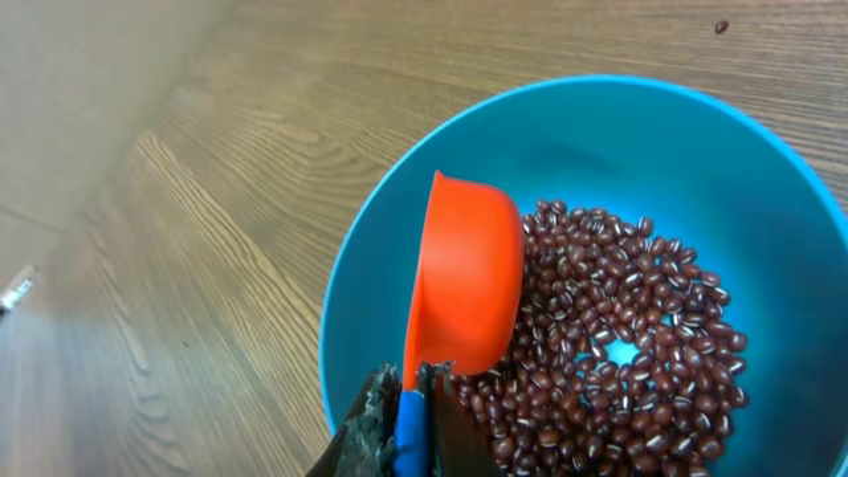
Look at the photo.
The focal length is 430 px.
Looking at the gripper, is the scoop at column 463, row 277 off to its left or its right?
That's right.
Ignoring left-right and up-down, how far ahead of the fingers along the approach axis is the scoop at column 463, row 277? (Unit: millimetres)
That'd be 26 millimetres.
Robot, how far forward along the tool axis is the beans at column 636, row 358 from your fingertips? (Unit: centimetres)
5.9 centimetres more.
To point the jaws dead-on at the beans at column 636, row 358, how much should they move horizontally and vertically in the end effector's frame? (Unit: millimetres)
Shift 83 millimetres right and 40 millimetres down.
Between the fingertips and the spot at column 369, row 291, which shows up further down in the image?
The fingertips are further down in the image.
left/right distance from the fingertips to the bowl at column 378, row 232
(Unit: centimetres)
Should be 2.0 centimetres left.
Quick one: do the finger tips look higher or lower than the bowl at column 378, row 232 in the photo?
In the photo, the finger tips appear lower than the bowl at column 378, row 232.
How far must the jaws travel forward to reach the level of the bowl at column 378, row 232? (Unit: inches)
I'd say 4.3 inches.
